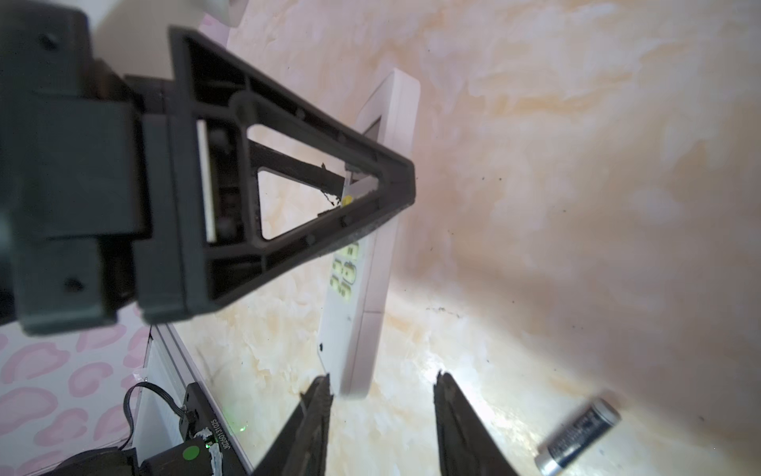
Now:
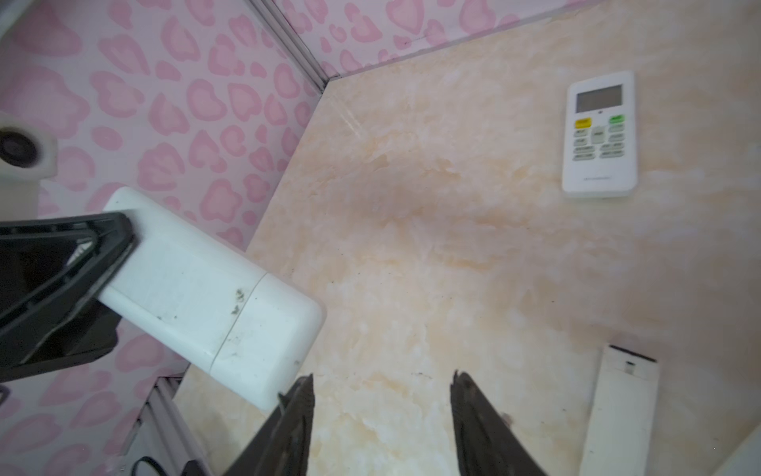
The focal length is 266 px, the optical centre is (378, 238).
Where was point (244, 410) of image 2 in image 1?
[230, 338]
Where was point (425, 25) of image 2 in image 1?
out of view
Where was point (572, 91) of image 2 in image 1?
out of view
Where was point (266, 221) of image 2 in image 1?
hidden
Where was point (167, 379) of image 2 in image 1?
hidden
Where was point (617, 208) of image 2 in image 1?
out of view
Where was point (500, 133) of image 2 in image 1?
out of view
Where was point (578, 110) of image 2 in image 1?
out of view
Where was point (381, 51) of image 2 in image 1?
out of view
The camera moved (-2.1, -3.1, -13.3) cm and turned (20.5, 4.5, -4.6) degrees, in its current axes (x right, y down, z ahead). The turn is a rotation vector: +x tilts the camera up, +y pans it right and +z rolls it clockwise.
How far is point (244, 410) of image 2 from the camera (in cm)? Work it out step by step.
In image 1: (230, 338)
Lens distortion: small, but non-square pixels can throw off triangulation
Estimated depth ≈ 38.3 cm
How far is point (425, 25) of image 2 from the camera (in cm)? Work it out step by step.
In image 1: out of view, so can't triangulate
Estimated depth ≈ 48.3 cm
